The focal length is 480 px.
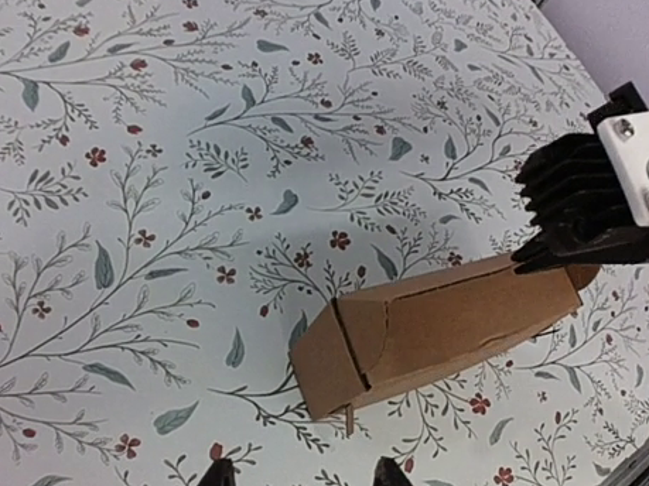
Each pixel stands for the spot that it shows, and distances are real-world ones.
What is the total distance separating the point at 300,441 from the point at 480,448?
0.463ft

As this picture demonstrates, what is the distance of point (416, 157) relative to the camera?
43.8 centimetres

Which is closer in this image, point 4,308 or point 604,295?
point 4,308

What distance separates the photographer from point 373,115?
0.445 metres

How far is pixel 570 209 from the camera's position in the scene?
132mm

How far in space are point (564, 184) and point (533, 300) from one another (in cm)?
16.2

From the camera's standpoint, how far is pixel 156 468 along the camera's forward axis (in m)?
0.257

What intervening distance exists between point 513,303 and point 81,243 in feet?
0.917

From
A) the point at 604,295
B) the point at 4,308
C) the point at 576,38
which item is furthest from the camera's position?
the point at 576,38

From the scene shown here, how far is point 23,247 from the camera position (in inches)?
11.17

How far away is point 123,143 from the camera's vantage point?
0.344 m

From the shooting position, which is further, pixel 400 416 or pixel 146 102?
pixel 146 102

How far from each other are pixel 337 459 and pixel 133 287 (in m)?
0.176

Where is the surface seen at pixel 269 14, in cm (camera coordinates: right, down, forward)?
(-5.6, -23.9, 46.4)

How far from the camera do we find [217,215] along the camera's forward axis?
0.345 meters

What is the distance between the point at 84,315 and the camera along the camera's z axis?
0.281 m

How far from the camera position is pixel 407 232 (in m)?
0.395

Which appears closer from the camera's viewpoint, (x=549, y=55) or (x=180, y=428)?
(x=180, y=428)

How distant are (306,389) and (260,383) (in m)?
0.030

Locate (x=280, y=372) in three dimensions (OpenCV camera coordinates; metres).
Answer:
(-0.029, 0.085, 0.310)

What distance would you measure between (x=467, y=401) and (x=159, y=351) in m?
0.227

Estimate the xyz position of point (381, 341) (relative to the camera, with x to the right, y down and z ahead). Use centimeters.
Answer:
(2.7, 4.6, 22.2)

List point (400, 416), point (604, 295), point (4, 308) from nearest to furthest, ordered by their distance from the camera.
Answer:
point (4, 308) < point (400, 416) < point (604, 295)
